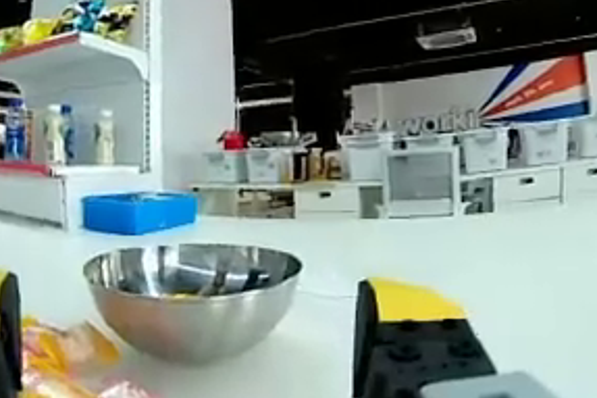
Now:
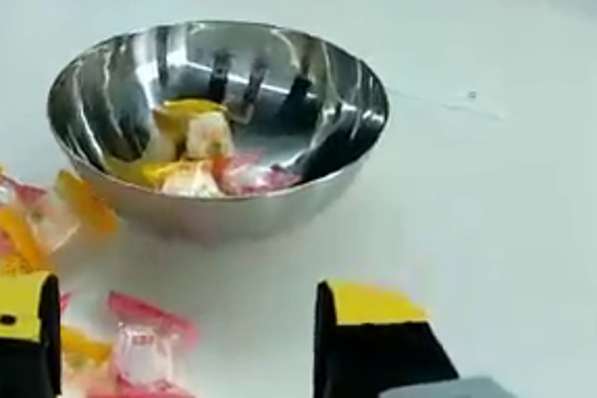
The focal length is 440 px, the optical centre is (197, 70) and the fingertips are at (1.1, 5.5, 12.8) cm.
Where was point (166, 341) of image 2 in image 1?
[140, 392]
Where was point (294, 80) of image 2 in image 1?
[249, 270]
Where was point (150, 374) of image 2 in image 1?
out of view
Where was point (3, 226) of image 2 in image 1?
[36, 342]
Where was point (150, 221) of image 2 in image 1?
[150, 345]
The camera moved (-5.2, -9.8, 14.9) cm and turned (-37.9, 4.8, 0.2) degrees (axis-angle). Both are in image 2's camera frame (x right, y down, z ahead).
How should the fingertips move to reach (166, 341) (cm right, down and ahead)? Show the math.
Same point in image 1: (140, 392)
Lens distortion: too large to triangulate
Depth: about 17.6 cm
Right of the camera: about -1.4 cm
Down from the camera: about 12.6 cm
Offset = (right, down, depth) - fingertips = (-1.4, 12.6, 17.6) - (1.1, 5.5, 12.8) = (-2.5, 7.1, 4.8) cm
If I closed now, would that point be between the fingertips? no
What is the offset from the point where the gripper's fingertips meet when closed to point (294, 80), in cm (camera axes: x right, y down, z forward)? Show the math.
Same point in image 1: (249, 270)
Lens distortion: too large to triangulate
Depth: about 30.1 cm
Right of the camera: about 6.8 cm
Down from the camera: about 0.7 cm
Offset = (right, down, depth) - fingertips = (6.8, 0.7, 30.1) - (1.1, 5.5, 12.8) = (5.7, -4.8, 17.3) cm
If I closed now, would that point be between the fingertips? no
